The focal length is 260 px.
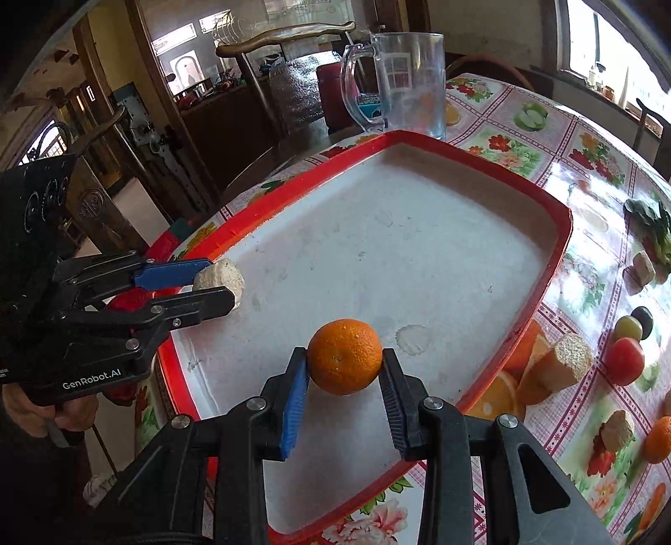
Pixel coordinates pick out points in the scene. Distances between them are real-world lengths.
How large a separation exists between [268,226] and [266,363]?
122mm

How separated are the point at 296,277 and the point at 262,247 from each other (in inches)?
1.95

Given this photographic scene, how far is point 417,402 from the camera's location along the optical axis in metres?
0.078

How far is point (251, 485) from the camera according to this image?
0.044m

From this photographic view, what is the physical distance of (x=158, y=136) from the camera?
757 millimetres

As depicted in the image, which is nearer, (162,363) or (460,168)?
(162,363)

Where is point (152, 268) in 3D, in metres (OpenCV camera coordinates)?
(-0.126, -0.014, 0.137)

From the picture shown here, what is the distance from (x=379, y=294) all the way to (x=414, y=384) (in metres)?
0.083

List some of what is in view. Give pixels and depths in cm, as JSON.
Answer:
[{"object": "orange", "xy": [344, 355], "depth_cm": 10.4}, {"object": "tray", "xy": [561, 234], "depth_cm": 14.6}]

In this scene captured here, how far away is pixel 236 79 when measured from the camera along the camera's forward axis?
0.805 meters

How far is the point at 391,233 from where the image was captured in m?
0.193

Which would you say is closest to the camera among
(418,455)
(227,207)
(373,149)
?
(418,455)

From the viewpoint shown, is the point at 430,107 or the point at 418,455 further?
the point at 430,107

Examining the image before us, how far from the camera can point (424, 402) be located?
0.075 meters

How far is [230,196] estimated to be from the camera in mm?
340

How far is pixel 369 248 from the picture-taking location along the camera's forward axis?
188 mm

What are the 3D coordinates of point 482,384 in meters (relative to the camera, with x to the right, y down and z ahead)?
(0.066, 0.045, 0.102)

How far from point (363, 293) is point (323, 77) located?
410mm
